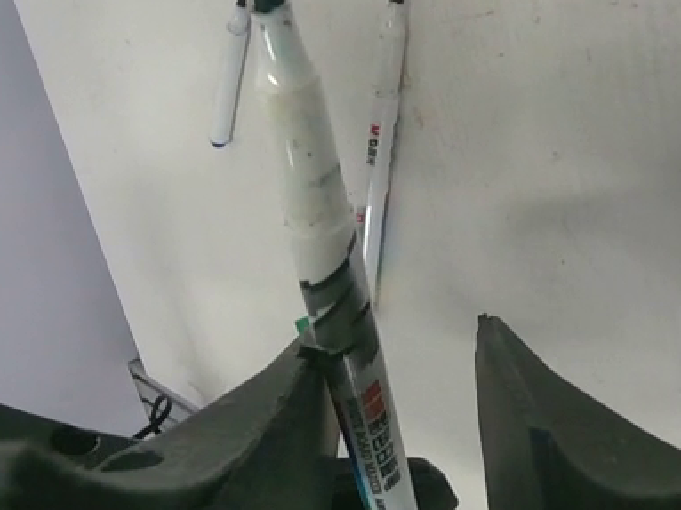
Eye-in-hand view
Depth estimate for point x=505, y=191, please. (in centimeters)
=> 19 cm
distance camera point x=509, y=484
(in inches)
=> 4 in
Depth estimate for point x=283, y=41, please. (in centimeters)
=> 8 cm
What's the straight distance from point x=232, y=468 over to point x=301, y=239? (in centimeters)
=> 4 cm
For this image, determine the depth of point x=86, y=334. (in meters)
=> 0.78 m
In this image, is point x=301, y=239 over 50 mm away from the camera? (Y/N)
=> Y
